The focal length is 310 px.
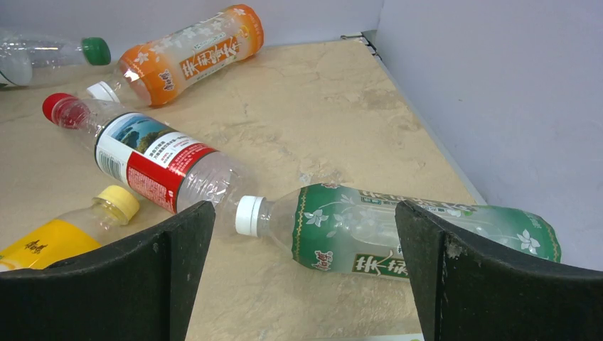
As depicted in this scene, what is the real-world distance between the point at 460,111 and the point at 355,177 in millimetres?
160

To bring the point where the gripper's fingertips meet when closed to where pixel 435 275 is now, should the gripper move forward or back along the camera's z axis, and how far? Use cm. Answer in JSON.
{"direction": "back", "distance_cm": 4.5}

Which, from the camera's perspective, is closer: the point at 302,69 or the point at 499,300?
the point at 499,300

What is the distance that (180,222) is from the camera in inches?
4.45

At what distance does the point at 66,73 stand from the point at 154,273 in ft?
1.314

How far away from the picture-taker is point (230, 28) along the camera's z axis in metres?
0.372

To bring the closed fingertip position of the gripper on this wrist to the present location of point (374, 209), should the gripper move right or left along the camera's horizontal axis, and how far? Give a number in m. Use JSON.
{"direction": "right", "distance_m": 0.047}

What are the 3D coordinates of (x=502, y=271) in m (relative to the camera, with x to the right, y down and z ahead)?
(0.044, 0.022, 0.069)

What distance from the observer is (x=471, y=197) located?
29.6cm

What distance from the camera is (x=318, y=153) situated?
1.061 feet

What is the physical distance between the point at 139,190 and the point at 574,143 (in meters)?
0.346

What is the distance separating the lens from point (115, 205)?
235 millimetres

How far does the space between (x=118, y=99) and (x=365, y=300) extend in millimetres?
302

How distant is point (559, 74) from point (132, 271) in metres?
0.314

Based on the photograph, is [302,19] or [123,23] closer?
[123,23]

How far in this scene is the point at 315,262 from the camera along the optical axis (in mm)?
211

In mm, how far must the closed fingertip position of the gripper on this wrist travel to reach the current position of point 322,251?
66

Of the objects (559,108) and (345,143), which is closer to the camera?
(559,108)

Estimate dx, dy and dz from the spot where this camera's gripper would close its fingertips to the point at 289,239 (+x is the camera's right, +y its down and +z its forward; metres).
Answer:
(-0.011, 0.029, 0.062)

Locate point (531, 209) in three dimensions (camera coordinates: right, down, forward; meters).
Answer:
(0.211, 0.033, 0.285)

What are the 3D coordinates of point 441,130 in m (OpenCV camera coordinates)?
(0.172, -0.057, 0.392)

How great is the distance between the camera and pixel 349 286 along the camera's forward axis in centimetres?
23.6

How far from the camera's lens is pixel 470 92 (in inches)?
13.32

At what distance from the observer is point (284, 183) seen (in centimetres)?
29.6

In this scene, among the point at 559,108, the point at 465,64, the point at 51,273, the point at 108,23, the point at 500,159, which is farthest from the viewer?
the point at 108,23

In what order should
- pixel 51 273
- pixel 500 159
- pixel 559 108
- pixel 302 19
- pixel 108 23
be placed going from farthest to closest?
1. pixel 302 19
2. pixel 108 23
3. pixel 500 159
4. pixel 559 108
5. pixel 51 273

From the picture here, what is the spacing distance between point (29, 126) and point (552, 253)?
1.607 ft
